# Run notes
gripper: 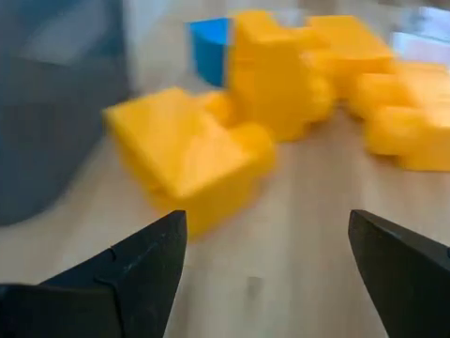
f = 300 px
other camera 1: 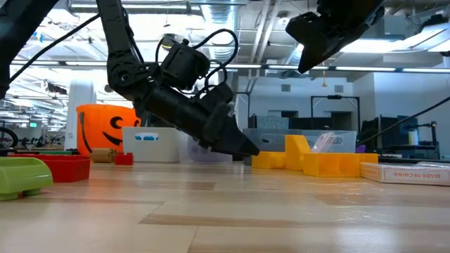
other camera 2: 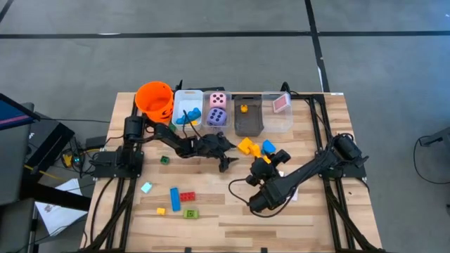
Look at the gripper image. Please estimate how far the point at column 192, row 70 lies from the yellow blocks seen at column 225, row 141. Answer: ~4.5 in
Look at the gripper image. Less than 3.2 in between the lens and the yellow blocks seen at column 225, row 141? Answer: No
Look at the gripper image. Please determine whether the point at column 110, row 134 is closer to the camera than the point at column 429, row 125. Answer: No
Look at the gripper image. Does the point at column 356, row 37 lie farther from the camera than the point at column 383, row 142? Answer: Yes
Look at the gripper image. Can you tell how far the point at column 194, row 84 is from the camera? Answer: ~8.4 in
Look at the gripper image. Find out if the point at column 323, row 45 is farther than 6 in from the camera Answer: Yes
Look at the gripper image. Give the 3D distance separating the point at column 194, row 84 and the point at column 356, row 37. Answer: ~4.6 in
